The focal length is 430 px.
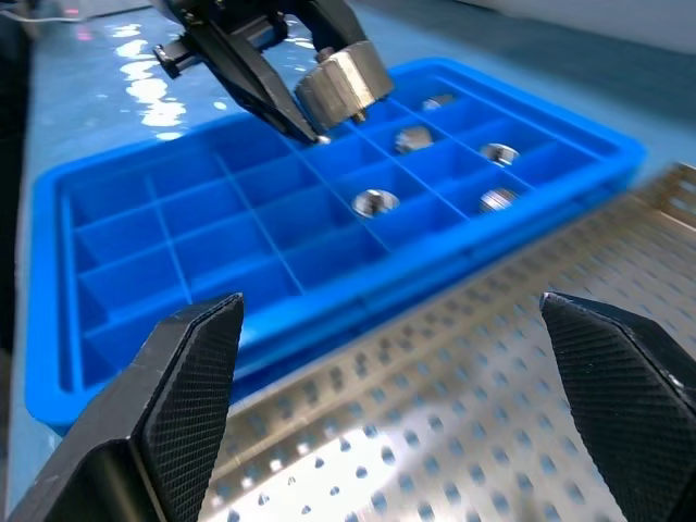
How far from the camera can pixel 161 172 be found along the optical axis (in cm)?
31.6

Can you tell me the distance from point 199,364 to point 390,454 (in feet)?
0.49

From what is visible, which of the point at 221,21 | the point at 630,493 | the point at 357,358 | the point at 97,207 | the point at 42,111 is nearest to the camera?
the point at 630,493

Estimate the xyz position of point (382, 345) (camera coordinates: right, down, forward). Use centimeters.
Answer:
(2.2, 4.2, 22.4)

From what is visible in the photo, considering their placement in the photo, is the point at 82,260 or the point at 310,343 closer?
the point at 310,343

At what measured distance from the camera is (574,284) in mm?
250

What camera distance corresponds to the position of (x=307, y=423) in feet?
0.65

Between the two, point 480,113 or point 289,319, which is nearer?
point 289,319

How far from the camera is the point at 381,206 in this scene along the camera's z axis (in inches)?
10.88

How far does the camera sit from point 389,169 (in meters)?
0.29

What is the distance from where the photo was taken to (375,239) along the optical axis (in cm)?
24.8

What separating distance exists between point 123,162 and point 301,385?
0.707ft

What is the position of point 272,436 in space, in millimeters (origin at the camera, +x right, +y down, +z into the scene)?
(-31, 78, 194)

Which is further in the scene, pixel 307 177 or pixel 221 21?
pixel 307 177

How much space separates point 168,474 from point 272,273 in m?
0.18

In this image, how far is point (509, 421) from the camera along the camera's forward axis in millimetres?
205

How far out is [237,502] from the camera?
0.18 meters

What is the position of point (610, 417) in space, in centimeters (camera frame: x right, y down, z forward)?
(4.9, 2.8, 7.7)

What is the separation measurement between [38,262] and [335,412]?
17.2 centimetres

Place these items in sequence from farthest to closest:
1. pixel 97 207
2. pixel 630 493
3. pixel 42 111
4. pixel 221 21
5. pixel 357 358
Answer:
pixel 42 111, pixel 97 207, pixel 357 358, pixel 221 21, pixel 630 493

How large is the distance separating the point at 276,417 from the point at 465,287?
0.12 meters

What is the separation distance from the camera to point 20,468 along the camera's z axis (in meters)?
0.20

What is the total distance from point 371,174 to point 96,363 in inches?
7.72
